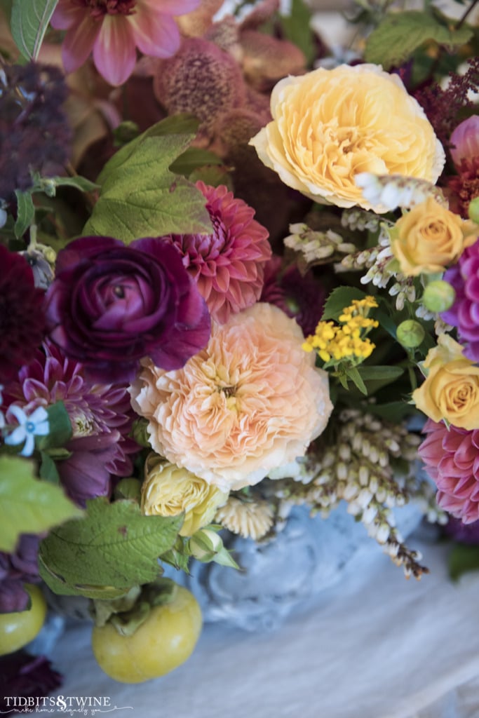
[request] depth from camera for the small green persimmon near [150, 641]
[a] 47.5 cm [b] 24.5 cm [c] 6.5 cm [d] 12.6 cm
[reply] [a]
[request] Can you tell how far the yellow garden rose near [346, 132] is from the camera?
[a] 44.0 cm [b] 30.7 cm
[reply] [a]
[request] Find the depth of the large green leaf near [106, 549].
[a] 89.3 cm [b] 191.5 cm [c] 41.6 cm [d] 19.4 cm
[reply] [c]
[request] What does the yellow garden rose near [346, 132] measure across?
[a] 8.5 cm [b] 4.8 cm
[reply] [a]
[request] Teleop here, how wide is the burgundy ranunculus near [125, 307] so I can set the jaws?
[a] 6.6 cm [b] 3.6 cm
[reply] [a]
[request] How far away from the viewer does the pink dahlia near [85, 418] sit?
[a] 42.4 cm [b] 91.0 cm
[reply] [a]
